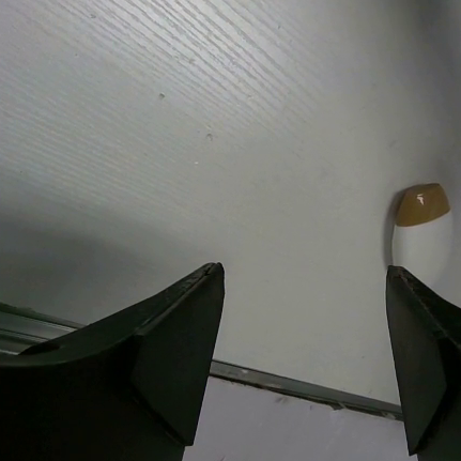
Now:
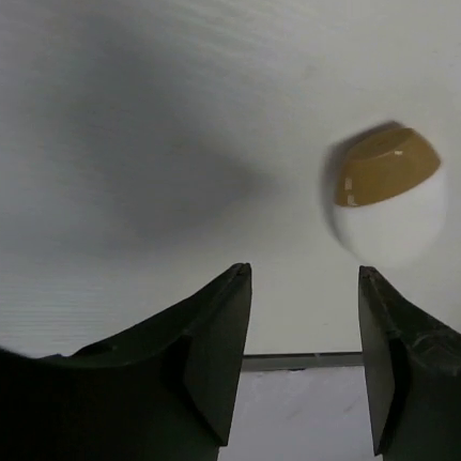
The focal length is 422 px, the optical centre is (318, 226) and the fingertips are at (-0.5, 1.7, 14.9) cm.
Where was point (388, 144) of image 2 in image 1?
[428, 187]
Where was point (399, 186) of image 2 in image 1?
[433, 214]
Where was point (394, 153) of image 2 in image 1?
[432, 192]
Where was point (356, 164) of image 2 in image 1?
[413, 198]
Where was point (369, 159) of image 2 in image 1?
[420, 195]
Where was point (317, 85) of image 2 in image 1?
[394, 152]
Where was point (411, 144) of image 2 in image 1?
[439, 190]
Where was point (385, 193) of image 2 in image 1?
[428, 216]
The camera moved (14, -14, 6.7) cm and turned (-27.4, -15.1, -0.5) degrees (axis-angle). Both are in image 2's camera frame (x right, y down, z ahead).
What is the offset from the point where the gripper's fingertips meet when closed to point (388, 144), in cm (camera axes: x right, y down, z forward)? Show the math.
Same point in image 1: (428, 187)
Lens distortion: small
With the camera's turn undone = (428, 187) rotated by (27.4, 15.1, 0.5) degrees = (600, -66)
Parallax in x = 600 - 388 = 212 px
Pixels from centre = 600 - 318 = 282 px
Depth = (focal length * move right - pixels from centre * move ahead) / parallax = (422 * 14 - 282 * 6.7) / 212 = (5908 - 1889.4) / 212 = 4018.6 / 212 = 19.0 cm
Right of the camera = (x - centre x) * depth / focal length = (388 - 318) * 19.0 / 422 = 3.2 cm
Down from the camera = (y - centre y) * depth / focal length = (144 - 226) * 19.0 / 422 = -3.7 cm
Offset = (right, down, depth) - fingertips = (3.2, -3.7, 19.0) - (-0.5, 1.7, 14.9) = (3.7, -5.4, 4.1) cm
Between the fingers? no
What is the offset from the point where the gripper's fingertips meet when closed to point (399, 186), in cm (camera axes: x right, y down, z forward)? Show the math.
Same point in image 1: (433, 214)
Lens distortion: small
With the camera's turn undone = (433, 214) rotated by (27.4, 15.1, 0.5) degrees = (599, -25)
Parallax in y = -25 - 186 = -211 px
Pixels from centre = -25 - 226 = -251 px
Depth = (focal length * move down - pixels from centre * move ahead) / parallax = (422 * (-14) - (-251) * 6.7) / (-211) = (-5908 - (-1681.7)) / (-211) = -4226.3 / (-211) = 20.0 cm
Right of the camera = (x - centre x) * depth / focal length = (399 - 318) * 20.0 / 422 = 3.8 cm
Down from the camera = (y - centre y) * depth / focal length = (186 - 226) * 20.0 / 422 = -1.9 cm
Offset = (right, down, depth) - fingertips = (3.8, -1.9, 20.0) - (-0.5, 1.7, 14.9) = (4.3, -3.6, 5.1) cm
Between the fingers? no
